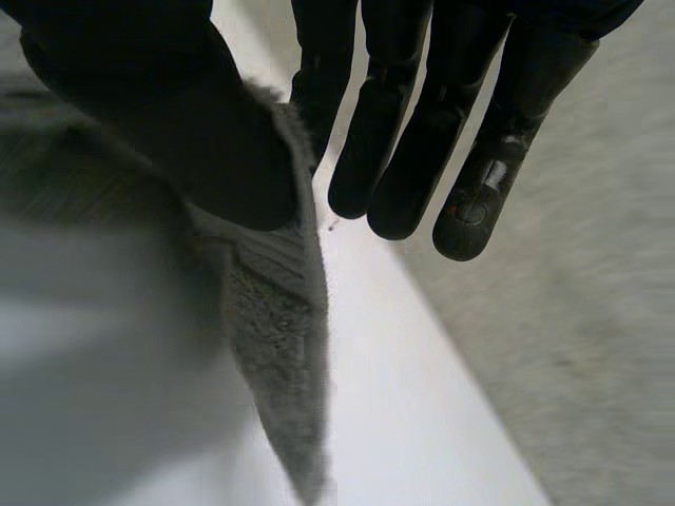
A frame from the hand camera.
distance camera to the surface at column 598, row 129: 475 millimetres
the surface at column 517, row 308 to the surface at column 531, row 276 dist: 43 millimetres
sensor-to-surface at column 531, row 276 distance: 509 millimetres
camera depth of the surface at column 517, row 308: 516 millimetres
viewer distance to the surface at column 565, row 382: 491 millimetres
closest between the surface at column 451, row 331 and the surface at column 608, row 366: the surface at column 608, row 366
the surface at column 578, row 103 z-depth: 484 millimetres
